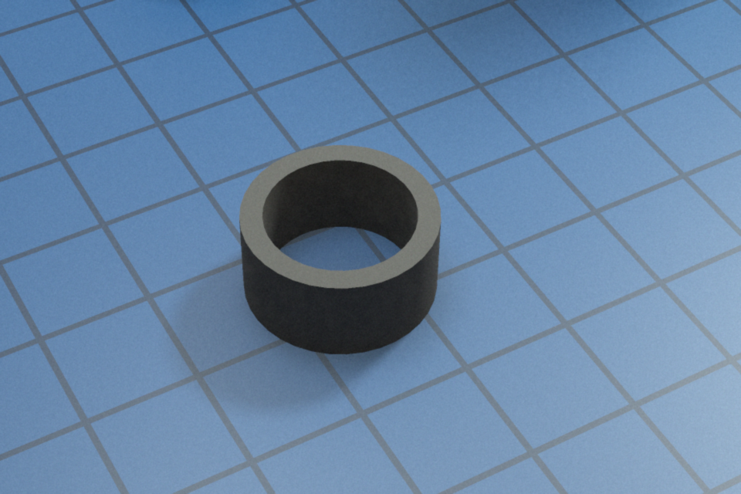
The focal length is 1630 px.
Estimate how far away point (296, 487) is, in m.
0.743
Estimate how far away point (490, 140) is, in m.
0.905
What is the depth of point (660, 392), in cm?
78.3
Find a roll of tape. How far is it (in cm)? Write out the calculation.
Position in the image: (340, 201)
Endpoints: (340, 145), (340, 353)
Size in the image = 353 − 145 = 208 px
Physical size ≈ 10.9 cm
Distance from the camera = focal length × physical size / size in the image = 1630 × 10.9 / 208 = 85.4 cm
